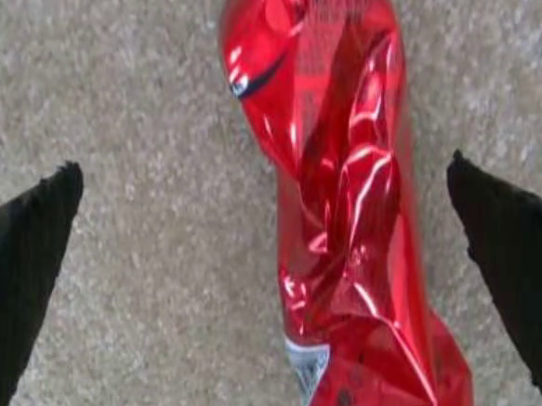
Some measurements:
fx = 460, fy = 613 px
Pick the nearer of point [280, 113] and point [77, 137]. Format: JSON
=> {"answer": "point [280, 113]"}
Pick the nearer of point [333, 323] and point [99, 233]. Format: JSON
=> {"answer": "point [333, 323]"}
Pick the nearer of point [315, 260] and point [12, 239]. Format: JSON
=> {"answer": "point [12, 239]"}
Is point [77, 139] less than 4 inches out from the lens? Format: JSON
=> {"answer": false}
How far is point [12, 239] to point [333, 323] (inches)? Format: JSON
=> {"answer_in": 4}
